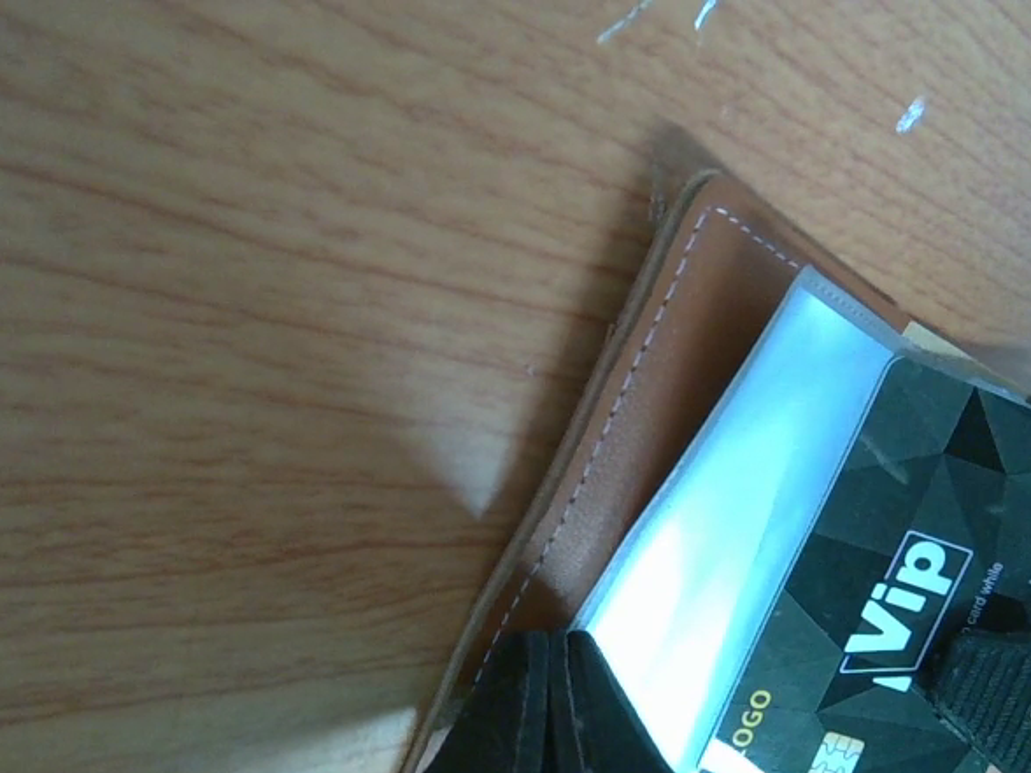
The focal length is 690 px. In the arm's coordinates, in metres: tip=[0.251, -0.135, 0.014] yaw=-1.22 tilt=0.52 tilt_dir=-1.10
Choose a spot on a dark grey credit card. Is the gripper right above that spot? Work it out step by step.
Dark grey credit card: pixel (954, 524)
Spot straight below the gripper: (538, 666)
Gap right in the picture ≈ 0.082 m
Gap up in the picture ≈ 0.004 m
Picture right, in the arm's axes = (cos(yaw), sin(yaw)) = (cos(-1.22), sin(-1.22)) = (0.344, -0.939)
Picture up, in the arm's axes = (-sin(yaw), cos(yaw)) = (0.939, 0.344)
Move = gap right × picture right + gap up × picture up = 0.082 × (0.344, -0.939) + 0.004 × (0.939, 0.344) = (0.032, -0.076) m
New position = tip + move = (0.251, -0.135) + (0.032, -0.076) = (0.283, -0.211) m
Length of the move = √(0.032² + (-0.076)²) = 0.082 m
Lined up (within 0.02 m)? 0.082 ≥ 0.02, so no
